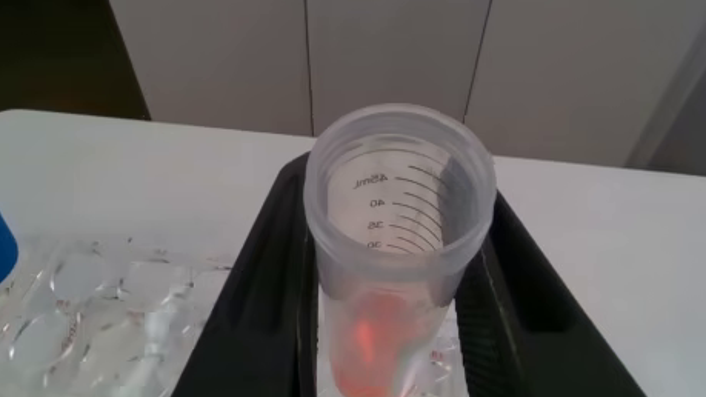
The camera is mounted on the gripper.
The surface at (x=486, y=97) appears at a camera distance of one hundred sixteen centimetres.
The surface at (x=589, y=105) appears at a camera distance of ninety-five centimetres.
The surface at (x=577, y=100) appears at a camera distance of ninety-seven centimetres.
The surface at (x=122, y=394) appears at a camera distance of twenty-four centimetres.
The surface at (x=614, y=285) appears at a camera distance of thirty-three centimetres.
